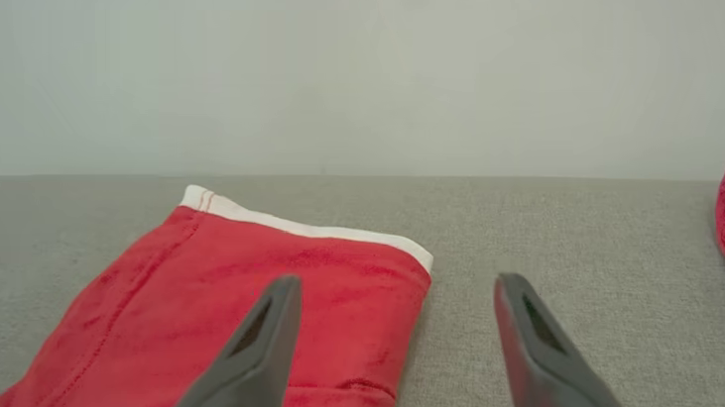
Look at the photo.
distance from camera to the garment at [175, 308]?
22.5 centimetres
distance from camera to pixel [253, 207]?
39.8 centimetres
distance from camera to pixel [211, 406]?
7.5 centimetres
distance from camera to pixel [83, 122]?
69.4 centimetres
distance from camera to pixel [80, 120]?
69.4 centimetres
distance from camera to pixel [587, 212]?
33.8 centimetres
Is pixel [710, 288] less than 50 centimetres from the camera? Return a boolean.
True
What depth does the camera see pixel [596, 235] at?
30.8 centimetres
